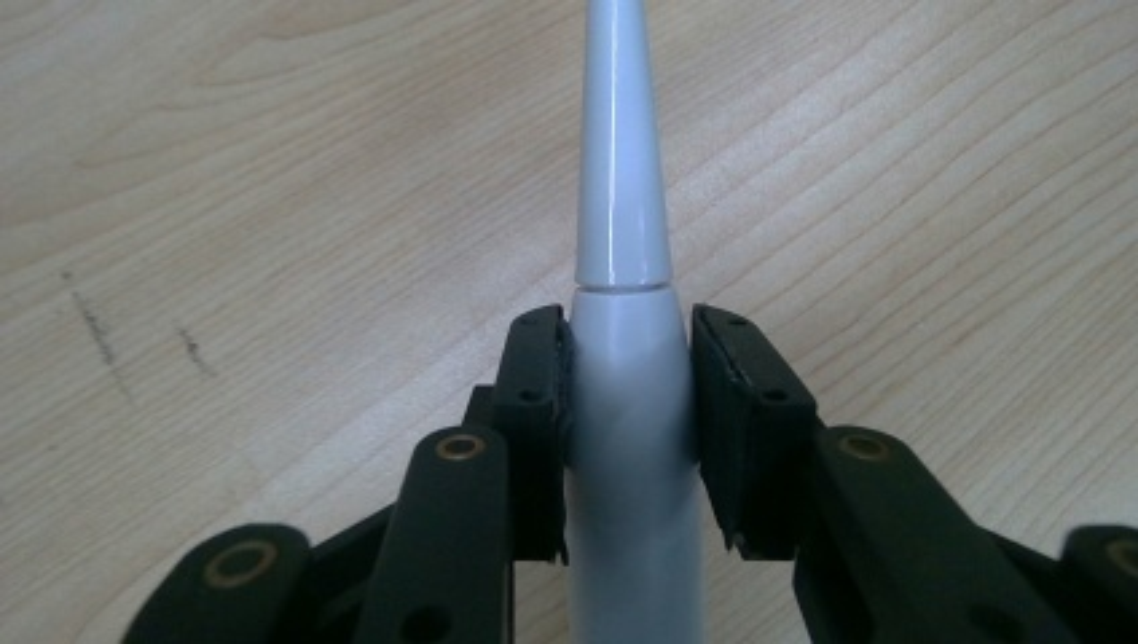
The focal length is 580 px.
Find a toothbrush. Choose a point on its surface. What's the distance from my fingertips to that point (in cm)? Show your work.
Where the fingertips would meet: pixel (619, 360), depth ≈ 11.4 cm
Toothbrush: pixel (629, 481), depth ≈ 8.9 cm
Forward = object depth - fingertip depth = 8.9 - 11.4 = -2.5 cm
Right of the fingertips ≈ 0.0 cm
Down from the fingertips ≈ 1.7 cm
Distance = √(forward² + right² + down²) = √((-2.5)² + 0.0² + 1.7²) = 3.0 cm
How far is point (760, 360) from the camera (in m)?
0.083
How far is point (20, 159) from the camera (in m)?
0.163
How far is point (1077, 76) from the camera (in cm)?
15.3
